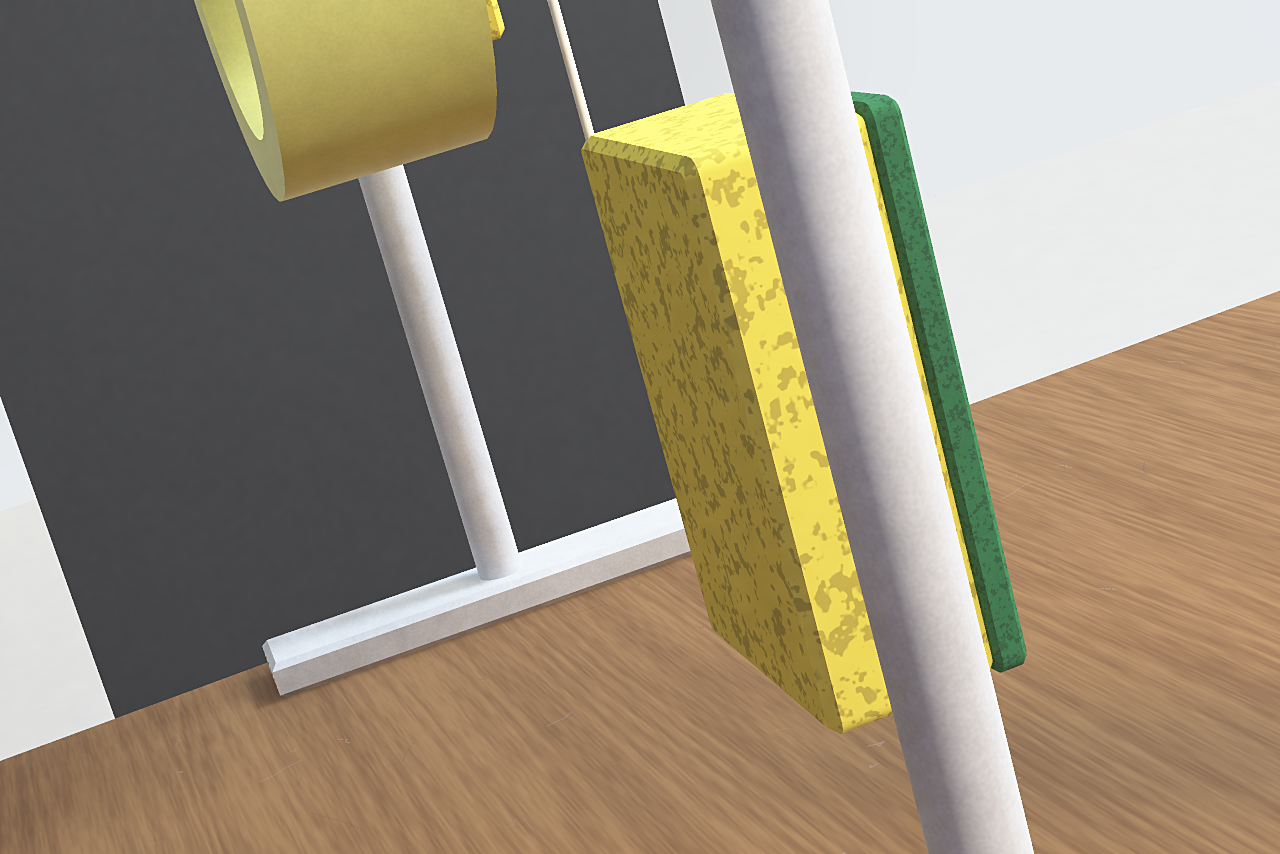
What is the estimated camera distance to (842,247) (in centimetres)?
27.7

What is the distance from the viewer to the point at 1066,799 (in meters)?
0.481

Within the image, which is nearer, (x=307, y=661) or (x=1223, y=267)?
(x=307, y=661)

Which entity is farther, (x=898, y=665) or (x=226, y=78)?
(x=226, y=78)

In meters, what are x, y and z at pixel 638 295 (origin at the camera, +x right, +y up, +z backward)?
(0.000, 0.024, -0.389)

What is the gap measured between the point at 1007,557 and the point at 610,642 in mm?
121

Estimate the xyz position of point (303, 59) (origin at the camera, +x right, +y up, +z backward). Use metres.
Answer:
(-0.068, 0.074, -0.437)

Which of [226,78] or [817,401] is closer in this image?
[817,401]

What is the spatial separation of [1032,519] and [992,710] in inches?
14.49

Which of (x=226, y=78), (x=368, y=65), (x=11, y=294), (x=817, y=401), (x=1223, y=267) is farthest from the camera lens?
(x=1223, y=267)

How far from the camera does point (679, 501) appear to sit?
1.347ft

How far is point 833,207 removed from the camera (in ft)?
0.905

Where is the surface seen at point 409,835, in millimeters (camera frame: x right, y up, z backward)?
(-59, -105, -557)

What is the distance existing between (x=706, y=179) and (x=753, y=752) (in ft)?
0.808

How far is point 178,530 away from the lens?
1.469m

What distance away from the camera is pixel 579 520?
1.561m

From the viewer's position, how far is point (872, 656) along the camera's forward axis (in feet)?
1.180

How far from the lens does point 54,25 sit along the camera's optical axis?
4.559 feet

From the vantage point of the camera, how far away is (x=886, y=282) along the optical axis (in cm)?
28.1

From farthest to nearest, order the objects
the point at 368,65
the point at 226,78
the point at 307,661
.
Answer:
the point at 307,661, the point at 226,78, the point at 368,65

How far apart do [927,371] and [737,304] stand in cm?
3.5

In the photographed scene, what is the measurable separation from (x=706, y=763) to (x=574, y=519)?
3.317 feet

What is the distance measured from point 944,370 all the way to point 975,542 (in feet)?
0.099
